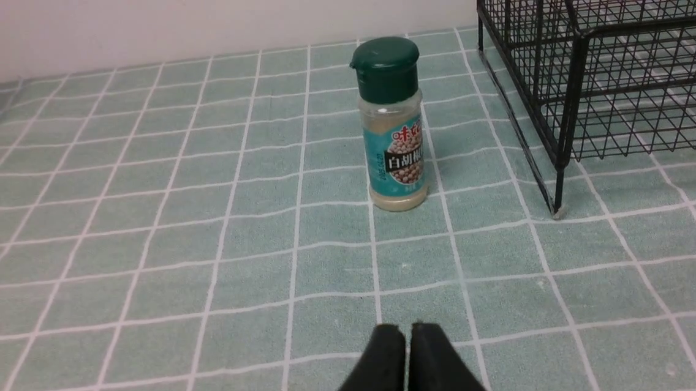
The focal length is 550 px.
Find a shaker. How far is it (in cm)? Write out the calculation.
Position in the image: (392, 122)
Opposite edges: (383, 36), (393, 211)
Size in the image = sqrt((393 - 383)^2 + (211 - 36)^2) = 175 px
Actual size ≈ 10.6 cm
Depth = focal length * actual size / size in the image = 550 * 10.6 / 175 = 33.3 cm
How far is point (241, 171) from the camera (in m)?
0.40
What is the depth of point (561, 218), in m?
0.34
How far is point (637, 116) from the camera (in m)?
0.41
